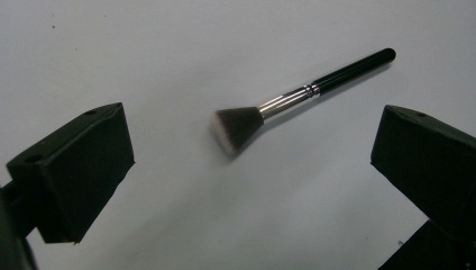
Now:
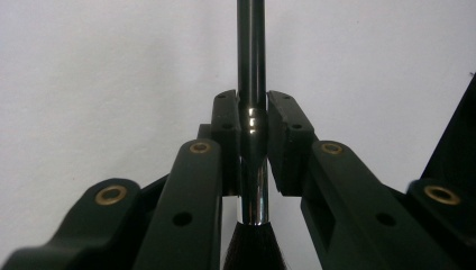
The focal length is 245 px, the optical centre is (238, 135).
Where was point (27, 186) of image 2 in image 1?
[182, 52]
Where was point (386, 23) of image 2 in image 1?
out of view
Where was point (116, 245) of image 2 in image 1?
on the gripper
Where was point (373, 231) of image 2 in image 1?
on the gripper
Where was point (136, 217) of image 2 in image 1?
on the gripper
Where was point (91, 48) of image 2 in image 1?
out of view
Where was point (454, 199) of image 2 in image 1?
on the gripper
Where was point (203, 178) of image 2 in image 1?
on the gripper
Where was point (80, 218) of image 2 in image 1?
on the gripper
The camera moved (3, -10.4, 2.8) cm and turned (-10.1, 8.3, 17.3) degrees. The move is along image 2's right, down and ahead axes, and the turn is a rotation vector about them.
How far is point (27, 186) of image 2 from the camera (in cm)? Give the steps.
Match in image 1: (182, 52)
Lens distortion: small
Without the rotation = (182, 52) rotated by (10.1, -8.3, -17.3) degrees = (105, 24)
Shift in y = 24 - 186 = -162 px
Pixels from centre = 24 - 135 = -111 px
Depth = (focal length × move down - pixels from centre × move ahead) / shift = (245 × (-10.4) - (-111) × 2.8) / (-162) = (-2548 - (-310.8)) / (-162) = -2237.2 / (-162) = 13.8 cm
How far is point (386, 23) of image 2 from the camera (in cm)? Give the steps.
Match in image 1: out of view, so can't triangulate
Depth ≈ 18.1 cm
